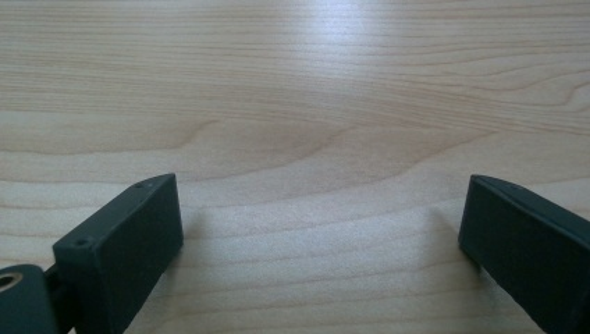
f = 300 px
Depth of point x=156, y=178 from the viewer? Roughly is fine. 79 mm
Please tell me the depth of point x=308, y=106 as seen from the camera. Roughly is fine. 123 mm
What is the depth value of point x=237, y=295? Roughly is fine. 90 mm
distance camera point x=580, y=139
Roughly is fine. 115 mm
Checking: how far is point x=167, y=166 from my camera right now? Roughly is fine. 110 mm
